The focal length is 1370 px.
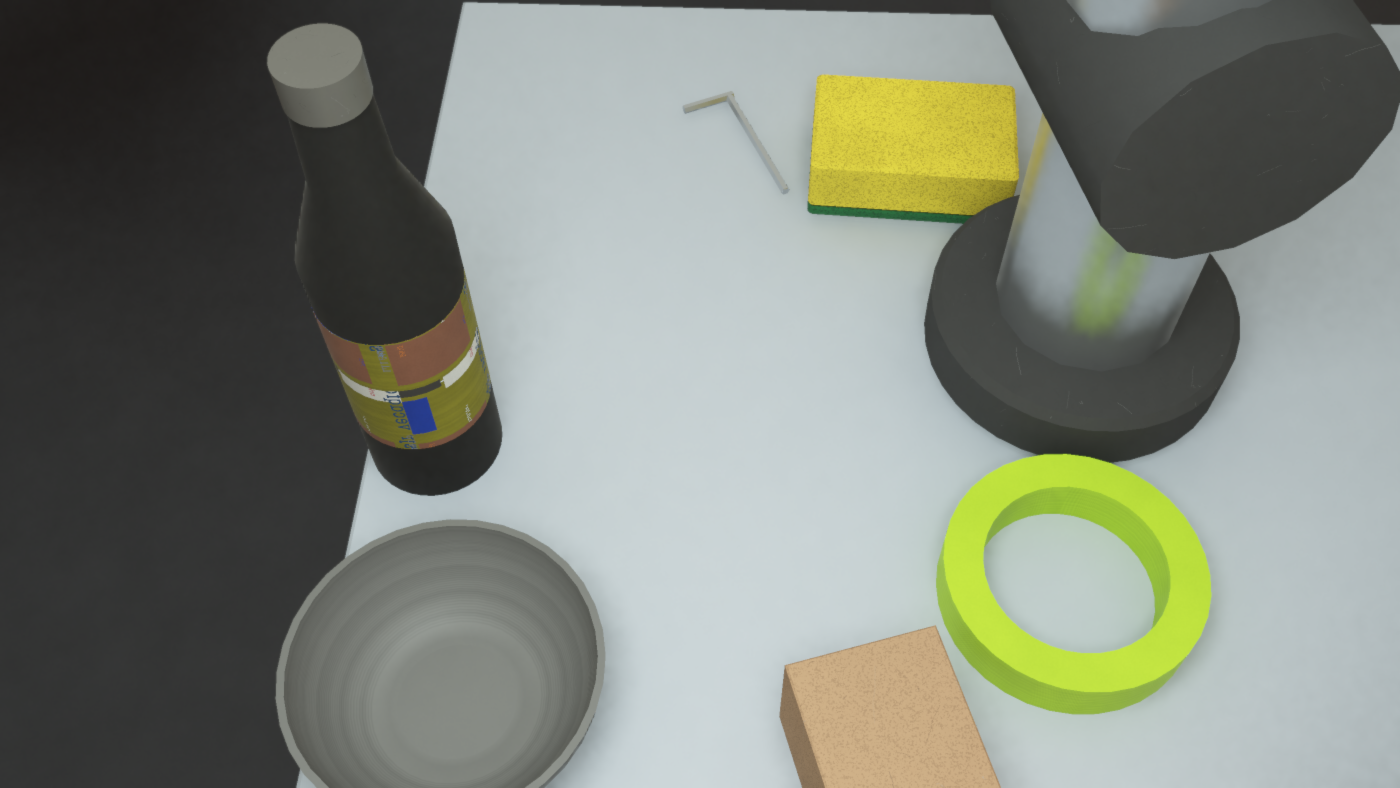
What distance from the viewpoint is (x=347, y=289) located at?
49.3 centimetres

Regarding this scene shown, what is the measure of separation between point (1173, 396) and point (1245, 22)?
0.674ft

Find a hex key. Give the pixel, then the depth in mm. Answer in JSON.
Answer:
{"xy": [746, 128], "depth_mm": 731}

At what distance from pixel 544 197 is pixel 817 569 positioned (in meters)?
0.251

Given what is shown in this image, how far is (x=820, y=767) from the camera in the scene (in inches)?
19.15

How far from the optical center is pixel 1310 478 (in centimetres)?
61.3

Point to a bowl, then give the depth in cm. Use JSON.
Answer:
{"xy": [442, 663], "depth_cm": 56.3}

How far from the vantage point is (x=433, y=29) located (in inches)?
71.99

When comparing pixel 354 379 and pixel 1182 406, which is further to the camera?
pixel 1182 406

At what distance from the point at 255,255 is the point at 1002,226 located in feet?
3.854

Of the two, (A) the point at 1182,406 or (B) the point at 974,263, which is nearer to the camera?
(A) the point at 1182,406

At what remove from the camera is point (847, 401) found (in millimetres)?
638

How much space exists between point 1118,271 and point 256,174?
1.360m

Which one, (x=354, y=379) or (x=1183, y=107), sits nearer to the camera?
(x=1183, y=107)

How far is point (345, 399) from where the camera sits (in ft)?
4.918

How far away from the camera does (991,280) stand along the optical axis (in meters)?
0.633

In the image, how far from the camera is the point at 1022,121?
737mm

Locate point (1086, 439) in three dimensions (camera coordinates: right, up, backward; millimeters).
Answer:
(169, -20, -597)

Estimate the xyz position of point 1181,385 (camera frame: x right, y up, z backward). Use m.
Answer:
(0.211, 0.004, -0.599)
